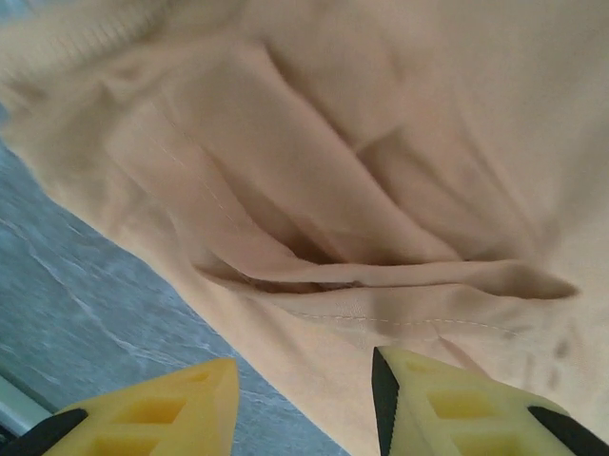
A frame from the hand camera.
Which sits in front relative to the camera, the surface at (388, 392) or the surface at (20, 78)?
[A] the surface at (20, 78) [B] the surface at (388, 392)
Answer:
B
Does the gap between the lens and the surface at (414, 147) exceed 5 cm?
[A] No [B] Yes
Answer:
B
I'd like to know the distance between the surface at (414, 147) and the surface at (19, 140).
[A] 11.3 cm [B] 3.0 cm [C] 5.9 cm [D] 1.6 cm
Answer:
A
